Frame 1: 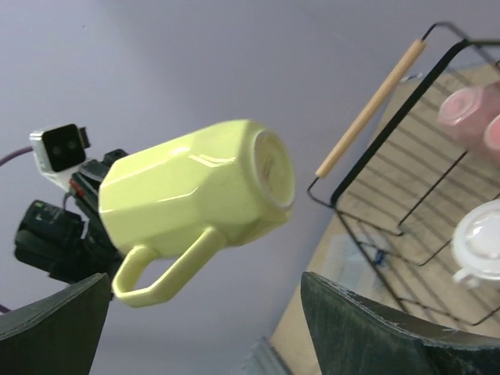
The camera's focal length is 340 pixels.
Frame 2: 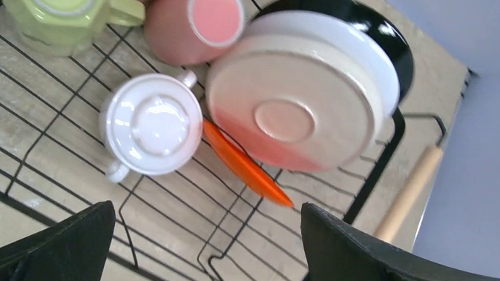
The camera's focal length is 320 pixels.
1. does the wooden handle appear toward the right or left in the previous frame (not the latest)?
Right.
